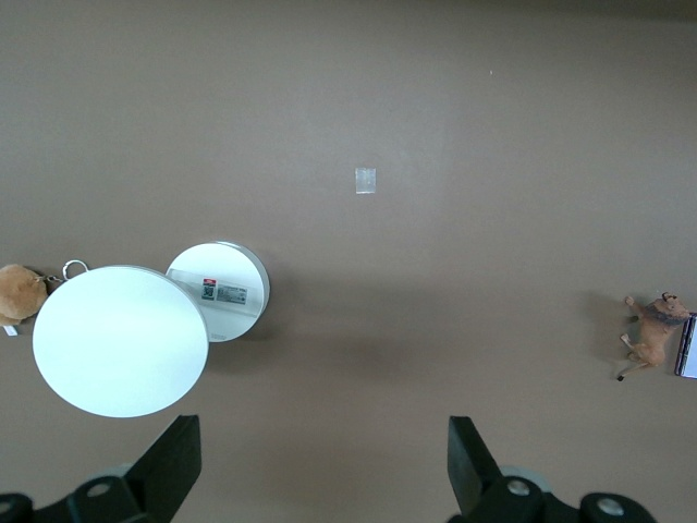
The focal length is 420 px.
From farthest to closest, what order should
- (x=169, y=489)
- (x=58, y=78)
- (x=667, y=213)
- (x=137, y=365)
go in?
1. (x=667, y=213)
2. (x=58, y=78)
3. (x=137, y=365)
4. (x=169, y=489)

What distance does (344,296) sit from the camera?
0.53 metres

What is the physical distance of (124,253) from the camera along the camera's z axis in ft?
1.69

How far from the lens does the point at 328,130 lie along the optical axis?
50.0 centimetres

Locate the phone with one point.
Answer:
[687, 348]

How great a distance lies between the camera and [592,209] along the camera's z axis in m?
0.52

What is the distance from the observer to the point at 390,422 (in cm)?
55.3

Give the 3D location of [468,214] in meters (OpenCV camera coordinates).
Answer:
(0.144, -0.064, 0.518)

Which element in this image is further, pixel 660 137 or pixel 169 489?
pixel 660 137

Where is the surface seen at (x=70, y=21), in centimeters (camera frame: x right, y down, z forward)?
(-32.0, -27.8, 47.6)

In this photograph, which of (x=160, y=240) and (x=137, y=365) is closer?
(x=137, y=365)

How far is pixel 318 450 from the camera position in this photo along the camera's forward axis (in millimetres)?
556

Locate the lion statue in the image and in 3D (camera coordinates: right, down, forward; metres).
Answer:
[655,332], at (0.361, 0.079, 0.499)

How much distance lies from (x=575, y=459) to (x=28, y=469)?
72.7 centimetres

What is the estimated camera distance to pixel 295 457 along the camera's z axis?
21.91 inches

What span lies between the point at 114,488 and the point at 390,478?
52.7 centimetres

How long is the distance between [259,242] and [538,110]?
14.65 inches

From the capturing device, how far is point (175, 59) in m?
0.48

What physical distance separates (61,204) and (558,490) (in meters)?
0.74
